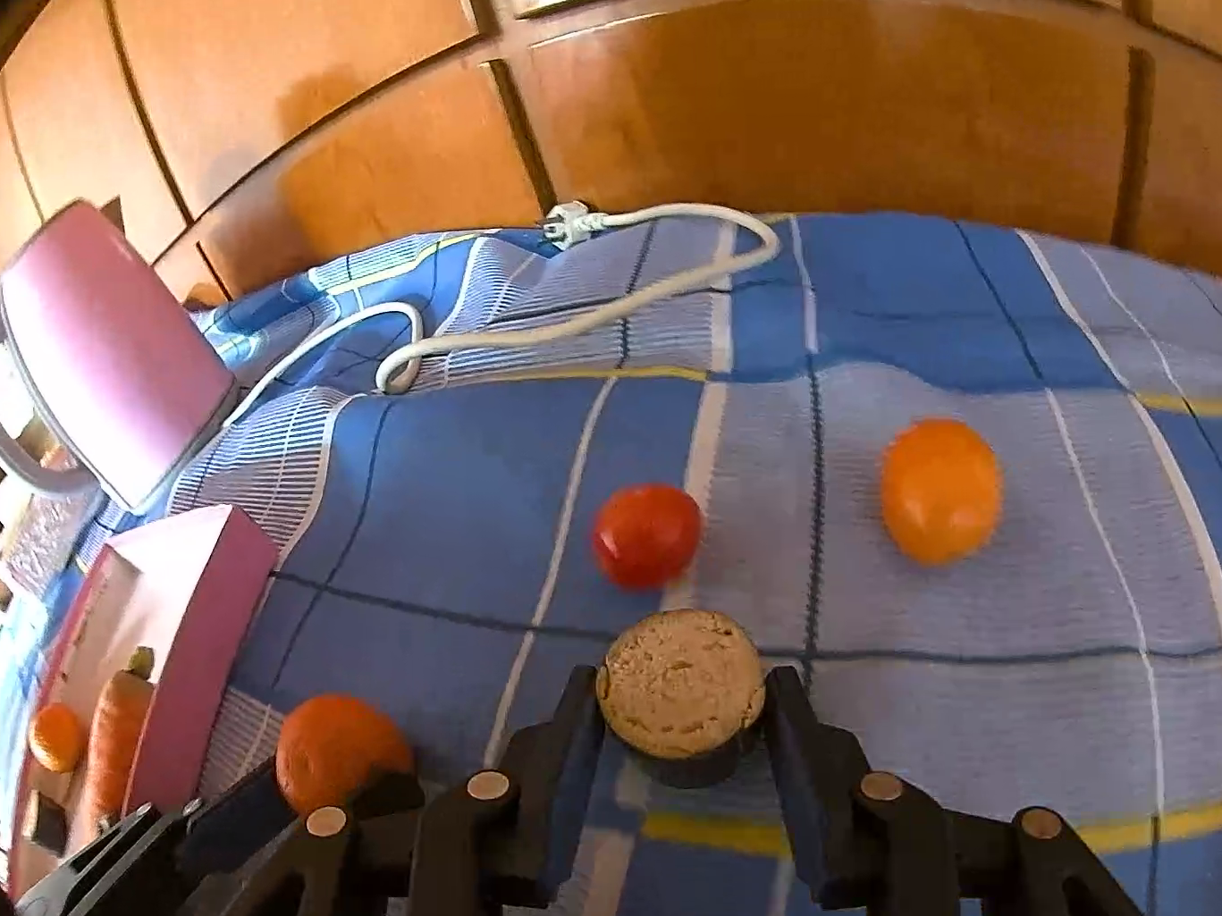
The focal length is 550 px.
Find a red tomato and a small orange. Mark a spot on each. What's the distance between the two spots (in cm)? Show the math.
Red tomato: pixel (647, 525), depth ≈ 13.7 cm
Small orange: pixel (940, 485), depth ≈ 12.3 cm
Offset in the image plane ≈ 7.2 cm
Depth offset = 13.7 - 12.3 = 1.4 cm
Straight-line distance = sqrt(offset in the image plane^2 + depth offset^2) = sqrt(7.2^2 + 1.4^2) = 7.3 cm
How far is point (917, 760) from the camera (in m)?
0.107
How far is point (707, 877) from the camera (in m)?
0.101
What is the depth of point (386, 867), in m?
0.061
